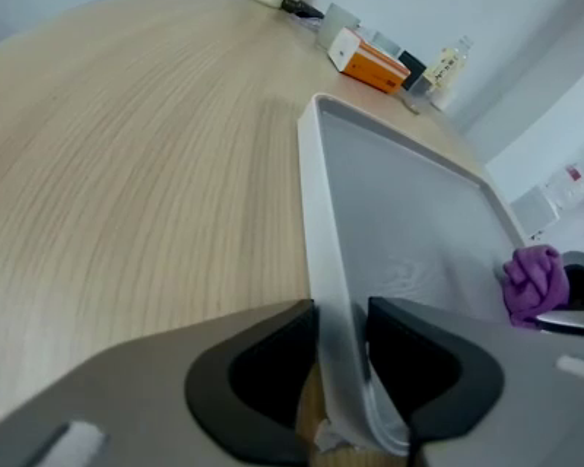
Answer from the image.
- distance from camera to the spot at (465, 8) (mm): 391
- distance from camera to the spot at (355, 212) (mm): 145
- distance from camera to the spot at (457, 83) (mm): 674
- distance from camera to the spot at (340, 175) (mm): 158
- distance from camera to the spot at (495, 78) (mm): 593
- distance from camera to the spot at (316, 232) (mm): 123
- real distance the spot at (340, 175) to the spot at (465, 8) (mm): 1005
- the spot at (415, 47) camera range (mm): 583
